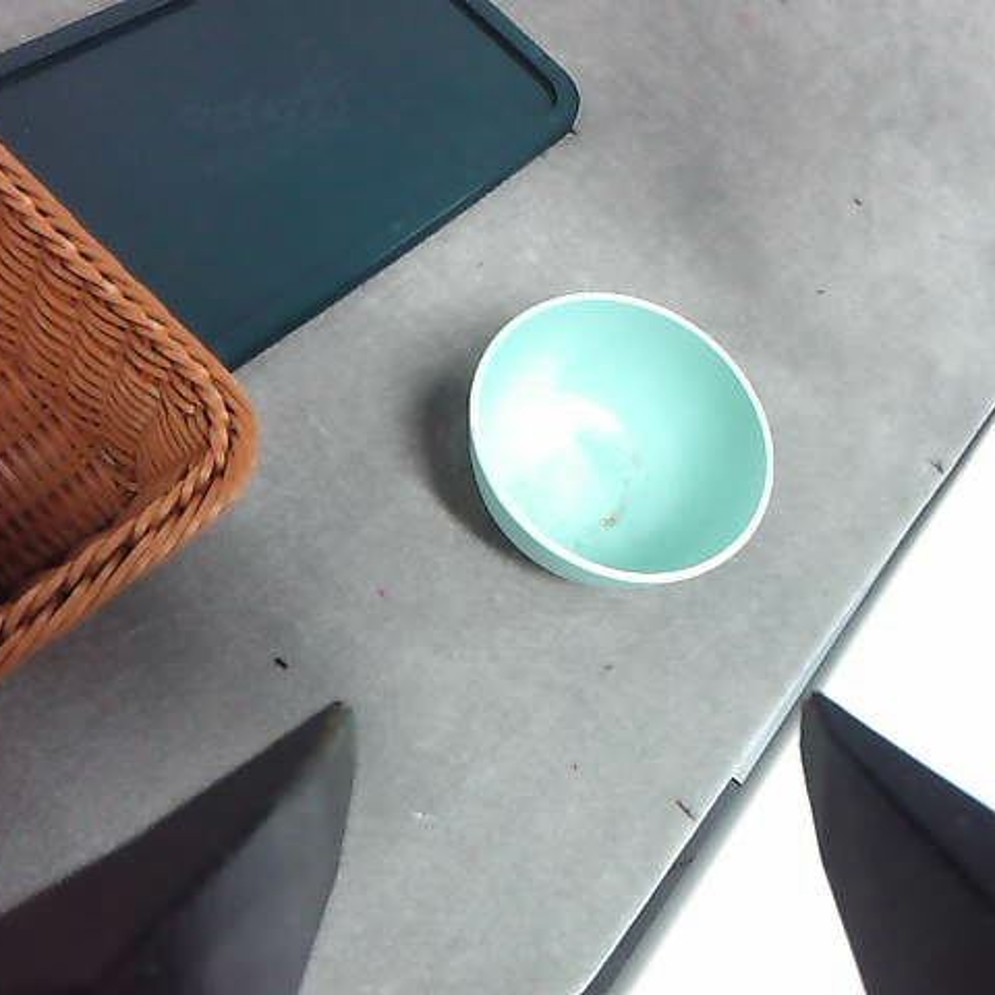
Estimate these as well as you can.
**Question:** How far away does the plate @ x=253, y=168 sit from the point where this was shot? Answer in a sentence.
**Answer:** It's roughly 0.404 m from the lens.

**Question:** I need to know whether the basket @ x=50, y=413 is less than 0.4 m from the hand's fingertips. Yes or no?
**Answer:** yes

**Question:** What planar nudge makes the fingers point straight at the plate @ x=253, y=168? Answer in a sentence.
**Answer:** Correction is 0.141 m left and 0.062 m up.

